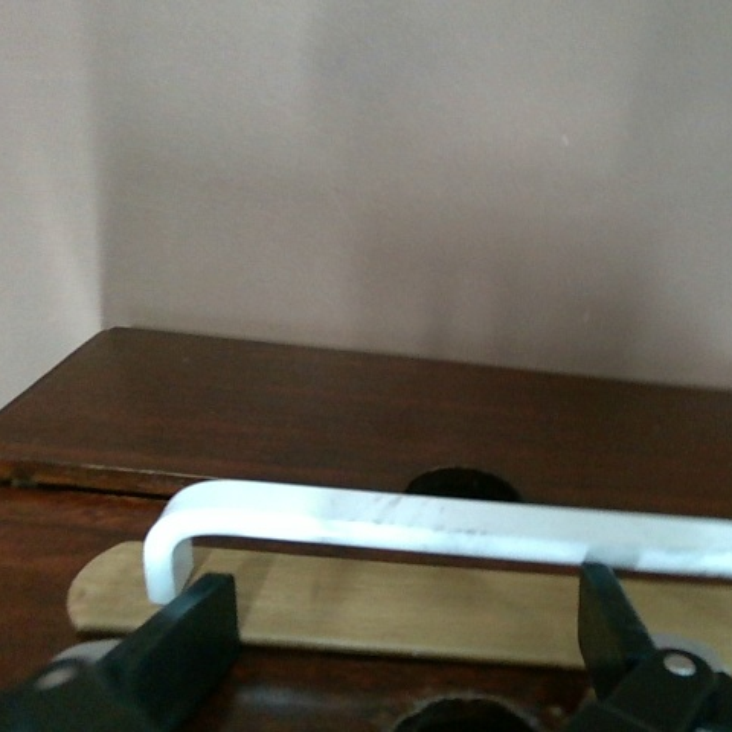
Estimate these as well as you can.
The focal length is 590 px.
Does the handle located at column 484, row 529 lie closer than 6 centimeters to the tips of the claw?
Yep.
